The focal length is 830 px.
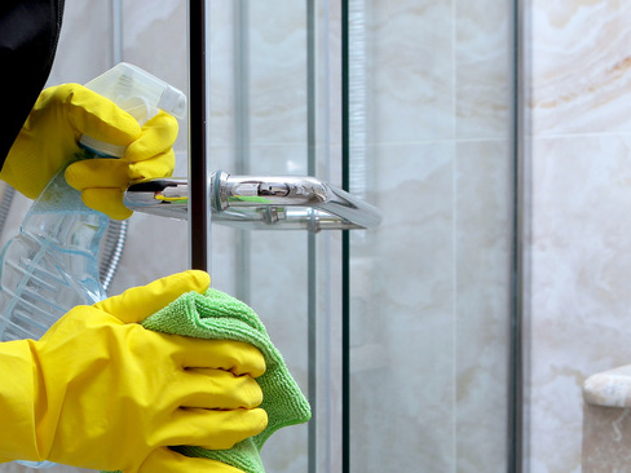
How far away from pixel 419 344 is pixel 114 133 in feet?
1.55

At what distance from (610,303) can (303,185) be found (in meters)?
0.88

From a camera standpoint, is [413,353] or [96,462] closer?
[96,462]

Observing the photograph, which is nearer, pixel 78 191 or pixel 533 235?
pixel 78 191

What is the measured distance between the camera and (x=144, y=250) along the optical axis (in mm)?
588

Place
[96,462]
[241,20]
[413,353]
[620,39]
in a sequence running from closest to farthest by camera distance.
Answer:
[96,462], [241,20], [413,353], [620,39]

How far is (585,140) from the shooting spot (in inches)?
49.7

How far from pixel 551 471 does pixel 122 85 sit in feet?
3.29

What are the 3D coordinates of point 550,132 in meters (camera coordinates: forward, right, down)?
(1.29, 0.37, -0.16)

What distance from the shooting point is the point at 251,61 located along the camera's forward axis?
1.93ft

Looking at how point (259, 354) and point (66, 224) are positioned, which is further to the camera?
point (66, 224)

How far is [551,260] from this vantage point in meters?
1.28

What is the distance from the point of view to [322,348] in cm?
64

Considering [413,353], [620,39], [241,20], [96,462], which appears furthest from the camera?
[620,39]

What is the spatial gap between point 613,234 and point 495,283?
21 centimetres

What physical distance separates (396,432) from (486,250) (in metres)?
0.42

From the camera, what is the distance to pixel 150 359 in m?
0.43

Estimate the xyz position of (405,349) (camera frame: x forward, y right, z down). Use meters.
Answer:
(0.86, 0.09, 0.12)

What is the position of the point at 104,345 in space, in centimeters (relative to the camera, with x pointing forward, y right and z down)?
(43, -11, 6)

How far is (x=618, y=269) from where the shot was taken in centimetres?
124

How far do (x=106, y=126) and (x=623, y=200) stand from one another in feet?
2.99

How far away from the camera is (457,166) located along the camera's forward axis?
3.42ft

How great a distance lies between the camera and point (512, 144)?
126 centimetres
